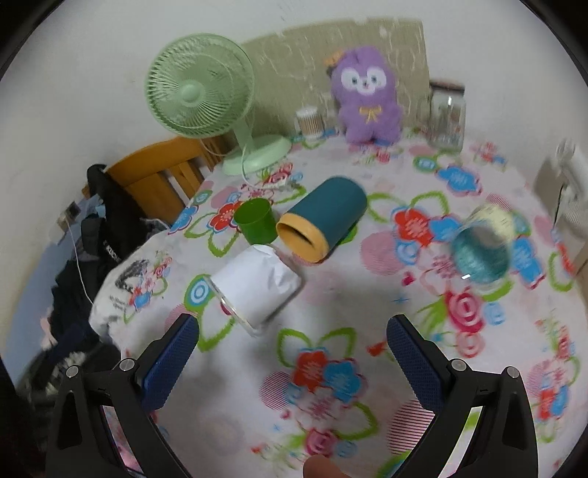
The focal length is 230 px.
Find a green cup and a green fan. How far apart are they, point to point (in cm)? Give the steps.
Green cup: at (254, 218), depth ~ 30.6 cm
Green fan: at (199, 85), depth ~ 27.8 cm
Gap across the image ~ 25.2 cm
Depth gap = 30.6 - 27.8 = 2.8 cm
Straight-line distance = sqrt(gap across the image**2 + depth gap**2) = sqrt(25.2**2 + 2.8**2) = 25.4 cm
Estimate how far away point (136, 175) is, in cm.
69.1
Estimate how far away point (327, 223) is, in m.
0.238
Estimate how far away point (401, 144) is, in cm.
39.3
